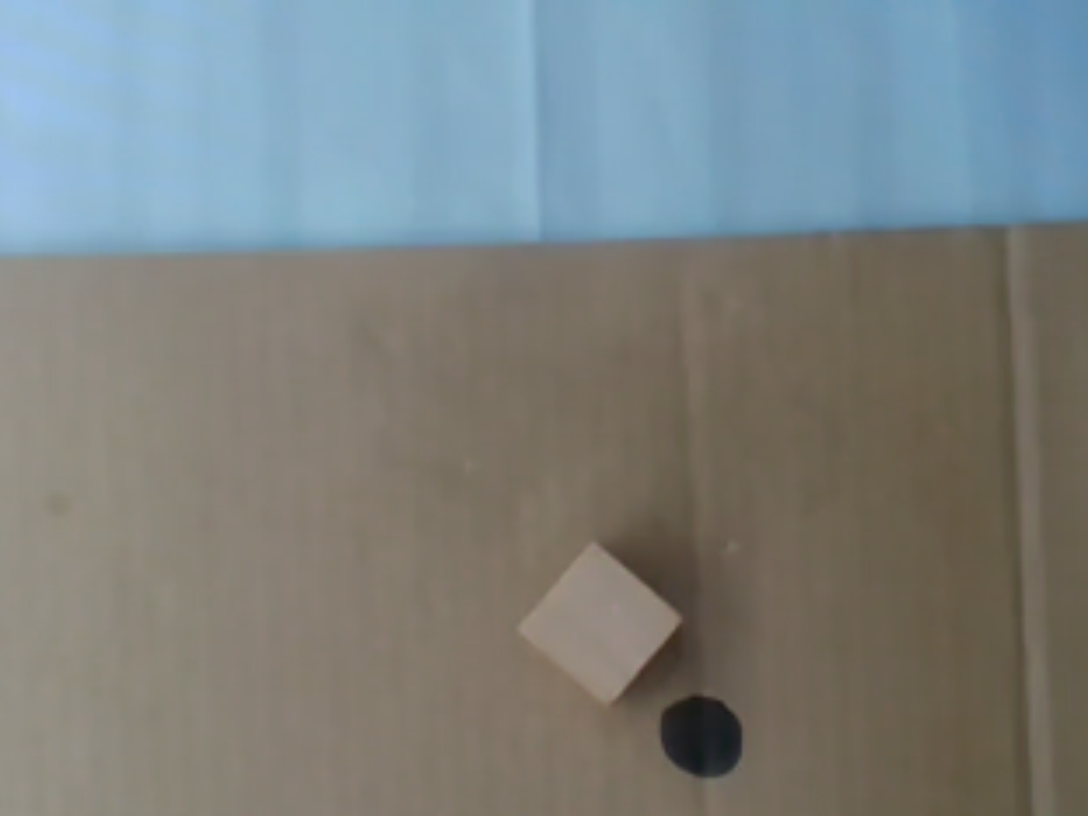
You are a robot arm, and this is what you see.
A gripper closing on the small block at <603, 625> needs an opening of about 2.9 cm.
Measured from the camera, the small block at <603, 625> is 38.4 cm away.
